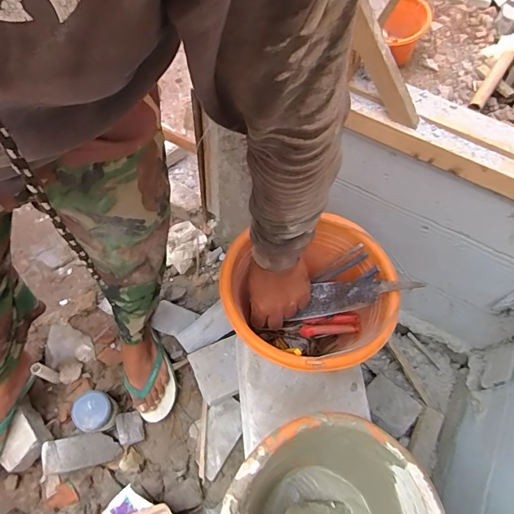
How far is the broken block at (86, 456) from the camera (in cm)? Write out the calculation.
Opposite edges: (41, 464), (120, 446)
Physical size ≈ 20.2 cm
Size in pixels = √((120 - 41)² + (464 - 446)²) = 81 px
Focal length ≈ 420 px
Distance = focal length · physical size / size in pixels = 420 · 20.2 / 81 = 104.7 cm
